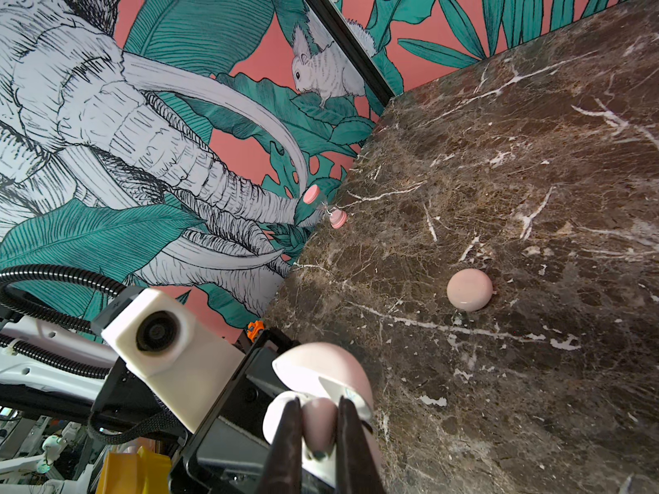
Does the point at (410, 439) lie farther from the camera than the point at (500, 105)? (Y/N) N
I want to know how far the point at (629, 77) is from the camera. 0.351 m
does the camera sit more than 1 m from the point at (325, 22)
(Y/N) N
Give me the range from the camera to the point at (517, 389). 0.267 m
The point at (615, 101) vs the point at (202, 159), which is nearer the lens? the point at (615, 101)
